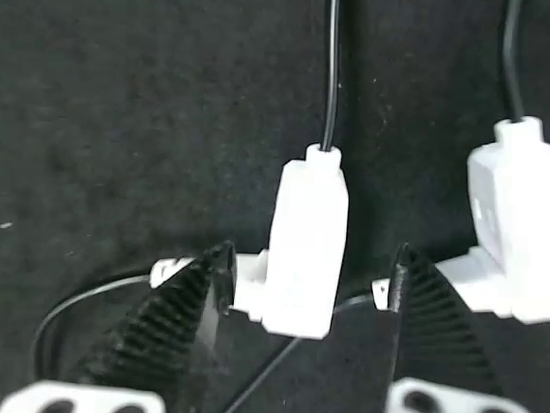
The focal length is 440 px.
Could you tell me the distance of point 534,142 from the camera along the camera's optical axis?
12.1cm

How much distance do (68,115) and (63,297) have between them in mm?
70

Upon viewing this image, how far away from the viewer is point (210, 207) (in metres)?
0.148

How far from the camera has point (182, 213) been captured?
0.149 meters

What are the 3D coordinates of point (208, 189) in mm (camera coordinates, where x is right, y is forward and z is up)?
(-22, 145, 6)

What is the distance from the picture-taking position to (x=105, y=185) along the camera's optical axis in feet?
0.480

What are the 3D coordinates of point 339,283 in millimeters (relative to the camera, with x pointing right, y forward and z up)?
(23, 157, -28)

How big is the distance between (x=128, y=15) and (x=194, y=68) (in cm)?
2.3

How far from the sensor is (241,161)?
0.140 meters

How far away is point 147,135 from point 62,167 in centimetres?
3.1

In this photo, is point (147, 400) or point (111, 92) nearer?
point (147, 400)

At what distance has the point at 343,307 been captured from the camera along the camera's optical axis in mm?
160

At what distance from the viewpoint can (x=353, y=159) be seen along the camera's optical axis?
139 millimetres

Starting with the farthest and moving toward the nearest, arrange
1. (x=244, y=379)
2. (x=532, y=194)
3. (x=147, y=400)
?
(x=244, y=379), (x=532, y=194), (x=147, y=400)

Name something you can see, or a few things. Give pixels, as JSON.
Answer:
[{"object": "white outlet block", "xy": [305, 249]}]

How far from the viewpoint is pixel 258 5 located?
0.122 m

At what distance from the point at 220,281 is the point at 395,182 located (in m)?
0.065

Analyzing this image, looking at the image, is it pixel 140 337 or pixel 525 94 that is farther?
pixel 525 94
